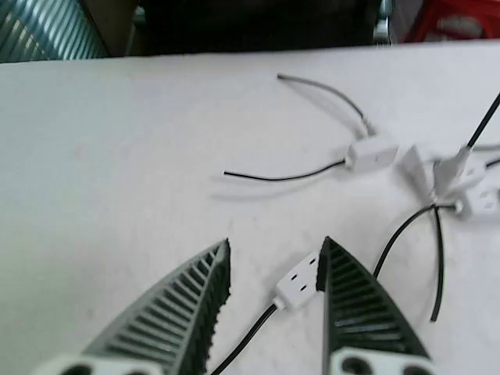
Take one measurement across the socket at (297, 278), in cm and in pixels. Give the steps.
True span ≈ 2.6 cm
Edges: (289, 270), (313, 294)
Apparent span = sqrt((313 - 289)^2 + (294 - 270)^2) = 34 px
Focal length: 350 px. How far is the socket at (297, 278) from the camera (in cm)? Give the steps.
Distance = focal length * true span / apparent span = 350 * 2.6 / 34 = 26.8 cm
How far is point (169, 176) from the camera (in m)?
0.338
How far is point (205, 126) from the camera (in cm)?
36.0
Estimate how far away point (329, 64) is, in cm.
39.0
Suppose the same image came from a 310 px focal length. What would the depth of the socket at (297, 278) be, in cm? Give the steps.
Distance = focal length * true span / apparent span = 310 * 2.6 / 34 = 23.7 cm
